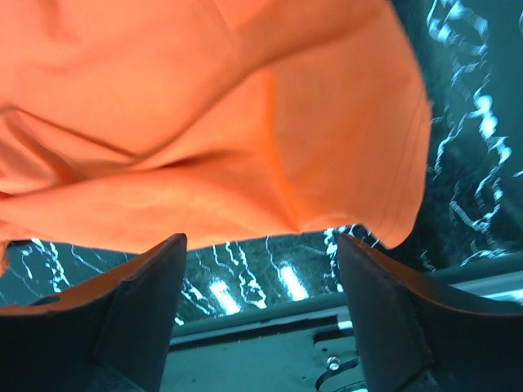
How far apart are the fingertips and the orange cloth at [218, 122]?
Close to 10.8 centimetres.
